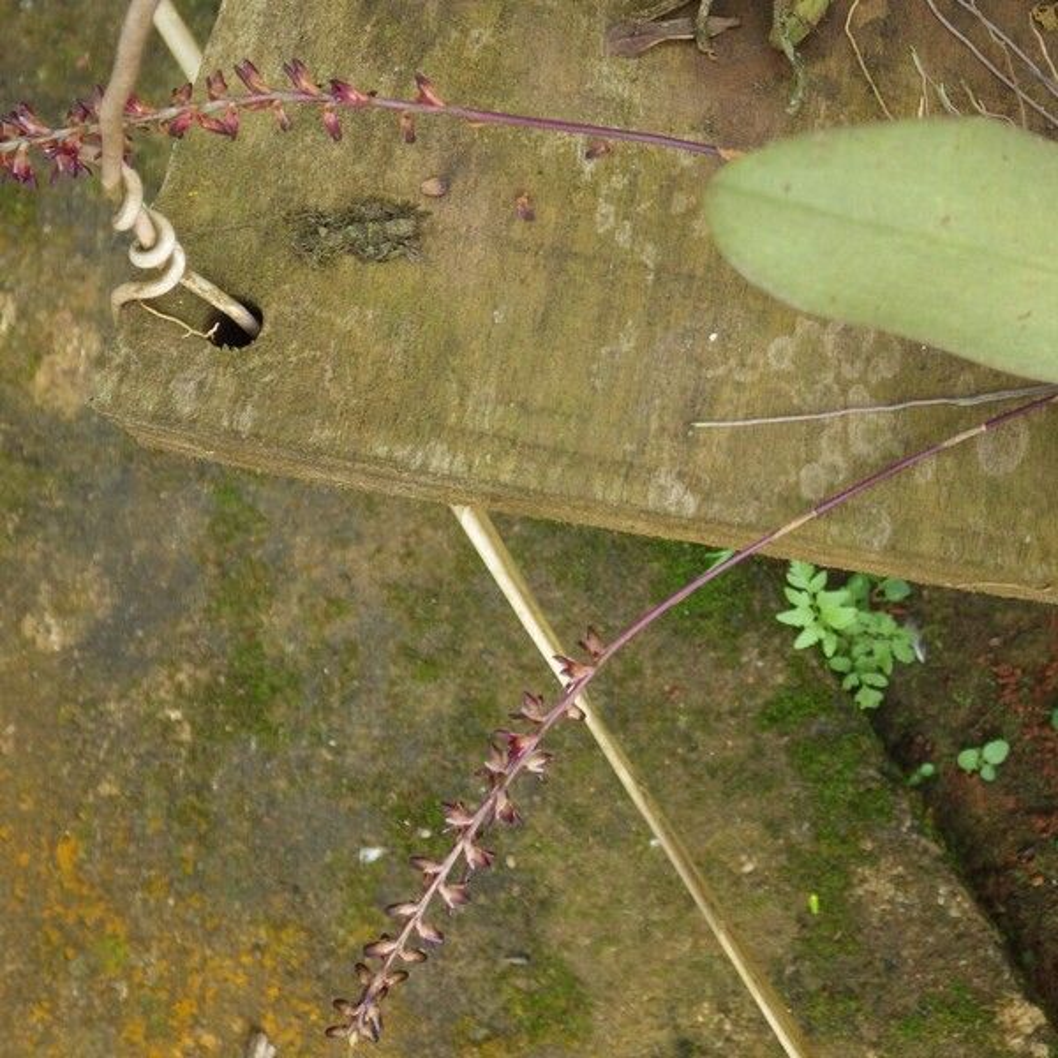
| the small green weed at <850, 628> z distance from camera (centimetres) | 56.3 |
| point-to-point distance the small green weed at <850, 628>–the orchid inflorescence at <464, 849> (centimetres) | 21.3 |
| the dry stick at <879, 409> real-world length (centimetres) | 8.4 |
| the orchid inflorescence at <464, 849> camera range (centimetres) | 38.5 |
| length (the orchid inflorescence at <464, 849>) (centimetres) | 9.8 |
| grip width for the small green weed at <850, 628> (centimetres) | 3.2 |
